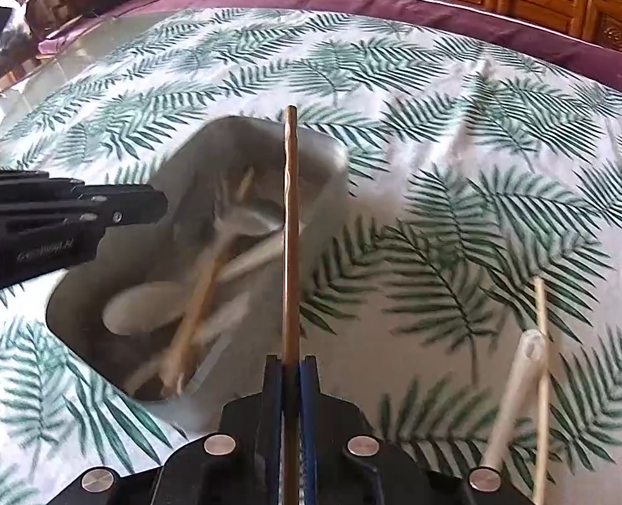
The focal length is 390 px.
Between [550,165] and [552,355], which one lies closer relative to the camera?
[552,355]

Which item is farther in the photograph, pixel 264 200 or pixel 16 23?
pixel 16 23

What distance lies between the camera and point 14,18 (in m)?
1.136

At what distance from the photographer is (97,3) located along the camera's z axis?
1.294 m

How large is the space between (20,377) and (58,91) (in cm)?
52.3

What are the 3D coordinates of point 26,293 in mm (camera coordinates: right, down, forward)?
(-245, 33, 272)

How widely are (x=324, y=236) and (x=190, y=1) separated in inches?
50.62

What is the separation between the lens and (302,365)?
11.5 cm

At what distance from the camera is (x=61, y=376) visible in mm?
226

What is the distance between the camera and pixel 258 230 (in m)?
0.282

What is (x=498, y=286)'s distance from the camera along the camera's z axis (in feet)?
0.811

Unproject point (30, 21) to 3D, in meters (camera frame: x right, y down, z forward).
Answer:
(-1.193, -1.035, 1.145)

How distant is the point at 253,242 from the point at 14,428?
0.752 ft

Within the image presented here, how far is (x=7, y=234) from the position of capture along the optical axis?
0.106 m

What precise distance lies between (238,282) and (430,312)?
128 millimetres

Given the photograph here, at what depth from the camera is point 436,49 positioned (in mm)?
473
